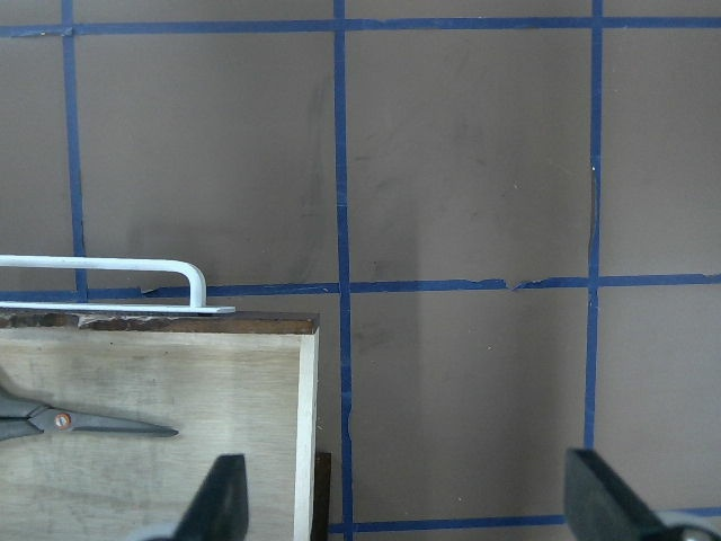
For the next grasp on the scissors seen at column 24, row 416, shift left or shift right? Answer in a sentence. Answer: For alignment with the scissors seen at column 24, row 416, the direction of travel is left.
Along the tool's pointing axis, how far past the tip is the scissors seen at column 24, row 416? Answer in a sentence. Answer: Projected onto the approach axis, the distance from the fingertips to the scissors seen at column 24, row 416 comes to 7.6 inches.
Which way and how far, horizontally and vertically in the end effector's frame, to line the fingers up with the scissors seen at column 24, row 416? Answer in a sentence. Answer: To center the scissors seen at column 24, row 416 on the tool axis, the gripper moves 9.7 inches left and 2.3 inches down.
